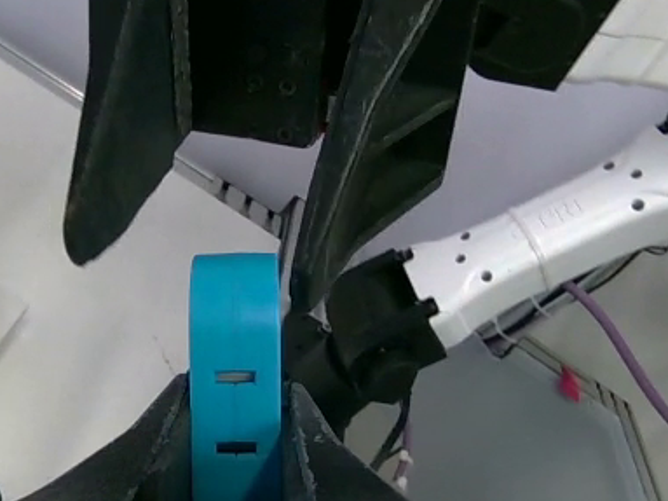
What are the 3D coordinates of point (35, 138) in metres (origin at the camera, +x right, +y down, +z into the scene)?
(-0.257, -0.097, 0.578)

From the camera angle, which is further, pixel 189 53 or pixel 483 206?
pixel 483 206

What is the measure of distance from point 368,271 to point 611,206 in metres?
0.159

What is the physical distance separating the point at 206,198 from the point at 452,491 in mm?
366

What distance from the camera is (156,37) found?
0.170 metres

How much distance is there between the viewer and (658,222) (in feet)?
1.448

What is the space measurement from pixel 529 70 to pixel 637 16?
0.066 meters

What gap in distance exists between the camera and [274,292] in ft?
0.400

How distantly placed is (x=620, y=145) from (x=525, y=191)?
100mm

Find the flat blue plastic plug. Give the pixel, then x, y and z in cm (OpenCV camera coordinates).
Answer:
(238, 327), at (-1.7, 1.4, 11.9)

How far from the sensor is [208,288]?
121 mm

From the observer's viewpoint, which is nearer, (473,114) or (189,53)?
(189,53)

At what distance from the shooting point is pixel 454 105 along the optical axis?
0.185m

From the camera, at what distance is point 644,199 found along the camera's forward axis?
44.0cm

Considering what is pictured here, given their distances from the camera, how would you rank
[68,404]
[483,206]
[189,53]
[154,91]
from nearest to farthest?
1. [154,91]
2. [189,53]
3. [68,404]
4. [483,206]

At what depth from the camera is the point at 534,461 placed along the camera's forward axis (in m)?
0.747

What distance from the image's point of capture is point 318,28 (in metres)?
0.188

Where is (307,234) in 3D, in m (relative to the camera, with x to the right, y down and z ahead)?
(-0.006, -0.003, 0.142)
